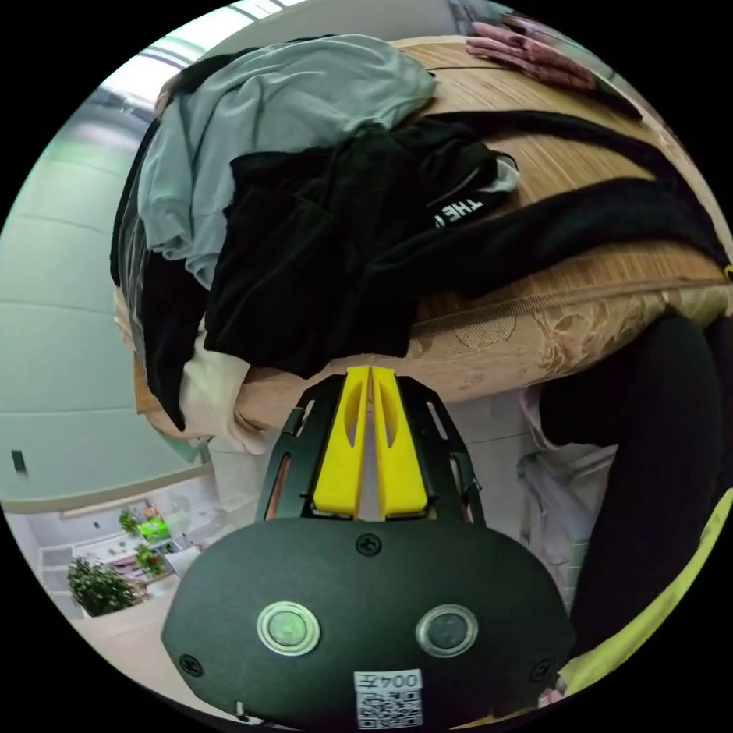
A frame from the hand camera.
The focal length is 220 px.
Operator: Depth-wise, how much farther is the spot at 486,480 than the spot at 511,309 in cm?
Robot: Around 47.8cm
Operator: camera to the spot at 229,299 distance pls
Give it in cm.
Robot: Around 22.0cm
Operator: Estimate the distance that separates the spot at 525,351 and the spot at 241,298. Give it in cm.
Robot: Around 32.1cm
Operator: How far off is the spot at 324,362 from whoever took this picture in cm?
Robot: Around 24.0cm
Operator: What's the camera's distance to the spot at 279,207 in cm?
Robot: Around 20.7cm
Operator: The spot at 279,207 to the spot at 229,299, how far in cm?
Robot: Around 12.2cm
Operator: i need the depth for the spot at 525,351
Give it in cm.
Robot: Around 19.8cm
